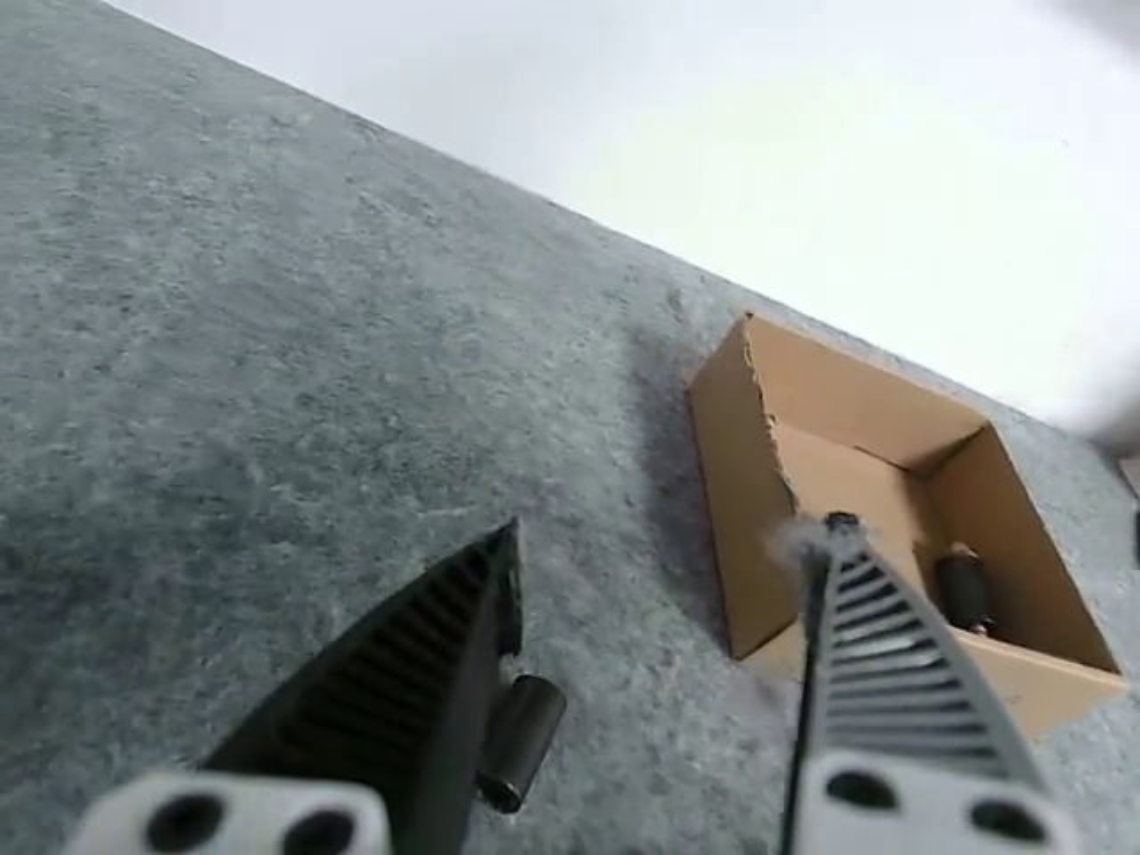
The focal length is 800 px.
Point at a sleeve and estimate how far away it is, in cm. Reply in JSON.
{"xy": [515, 738], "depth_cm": 21.7}
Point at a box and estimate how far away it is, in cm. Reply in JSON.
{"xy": [749, 483], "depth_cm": 31.2}
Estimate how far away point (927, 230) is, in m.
0.46
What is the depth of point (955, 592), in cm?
36.3
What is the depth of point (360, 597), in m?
0.24
